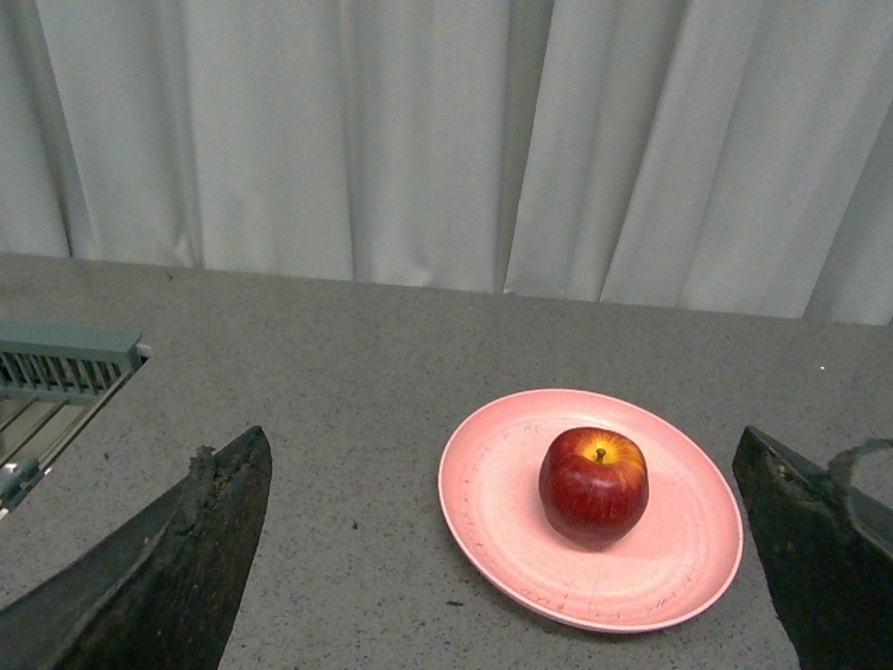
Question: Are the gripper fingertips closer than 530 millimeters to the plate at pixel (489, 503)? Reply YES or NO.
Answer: YES

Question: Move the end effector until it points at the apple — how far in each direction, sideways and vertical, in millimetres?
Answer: right 90; down 201

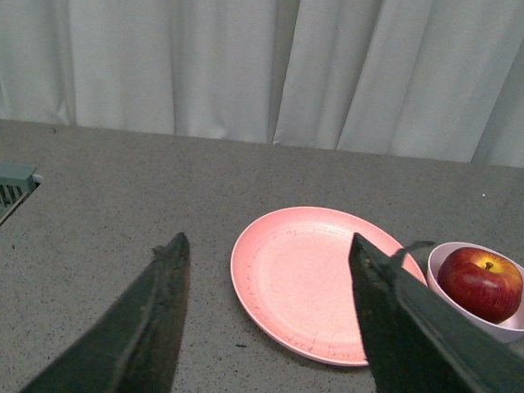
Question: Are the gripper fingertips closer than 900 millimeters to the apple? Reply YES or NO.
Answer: YES

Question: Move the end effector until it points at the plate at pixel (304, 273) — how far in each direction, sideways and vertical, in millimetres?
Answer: right 83; down 265

